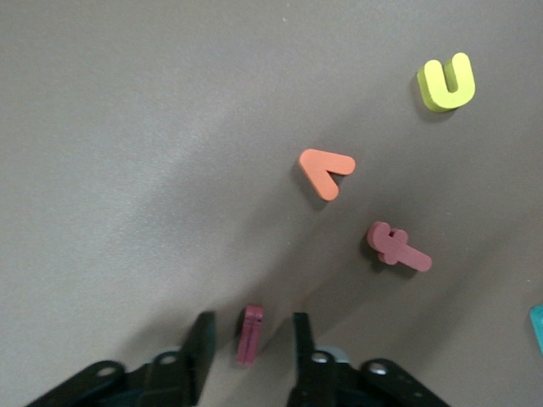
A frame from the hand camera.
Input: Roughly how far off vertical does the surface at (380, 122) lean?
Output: 90°
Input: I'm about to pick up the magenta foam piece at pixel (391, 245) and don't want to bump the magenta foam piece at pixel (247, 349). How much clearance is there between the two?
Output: 58 millimetres
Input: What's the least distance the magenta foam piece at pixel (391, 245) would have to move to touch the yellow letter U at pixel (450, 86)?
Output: 58 millimetres
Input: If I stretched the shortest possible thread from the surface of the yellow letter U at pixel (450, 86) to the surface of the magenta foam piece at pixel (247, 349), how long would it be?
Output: 122 millimetres
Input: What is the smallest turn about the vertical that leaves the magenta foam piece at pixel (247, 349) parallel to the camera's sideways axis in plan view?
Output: 80°
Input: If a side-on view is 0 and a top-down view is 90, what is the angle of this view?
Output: 85°
